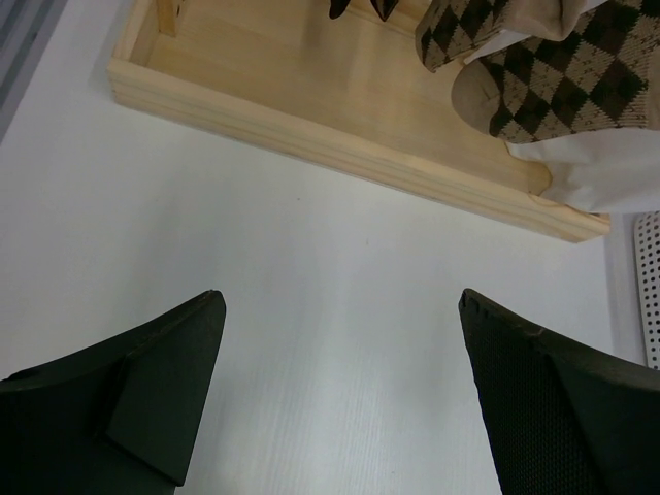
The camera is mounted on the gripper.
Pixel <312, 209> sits 42.5 centimetres from the camera.
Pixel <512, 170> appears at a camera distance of 52.4 centimetres.
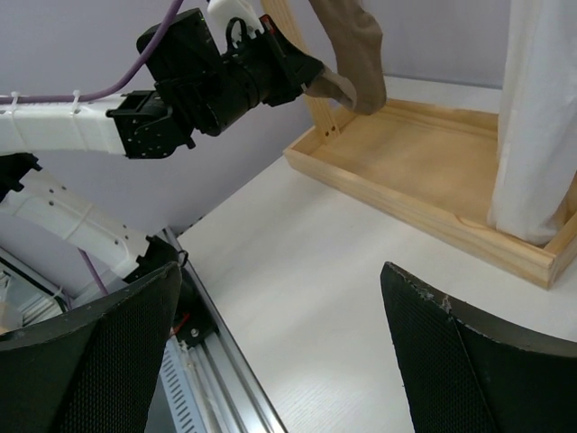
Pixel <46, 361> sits 6.6 centimetres from the camera.
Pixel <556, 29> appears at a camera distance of 23.8 centimetres.
